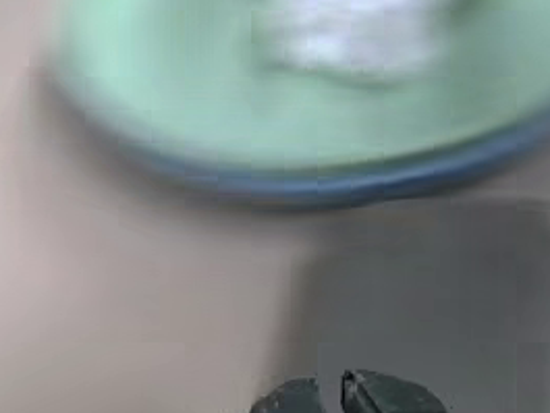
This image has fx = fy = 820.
Measured from the camera, pixel x=258, y=3 sits behind pixel x=218, y=289 by 6.5 centimeters.
Seen from the camera, pixel x=521, y=65 lies at a depth of 24.3 centimeters.
Of pixel x=138, y=32 and pixel x=521, y=304, the camera is farther from pixel x=138, y=32.
Measured from the camera, pixel x=210, y=274 is 22.4 centimeters away.
The distance between the camera and pixel x=81, y=73 comes out to 27.1 centimeters.
The actual distance between pixel x=81, y=73 and pixel x=210, y=274 is close to 8.9 centimeters.
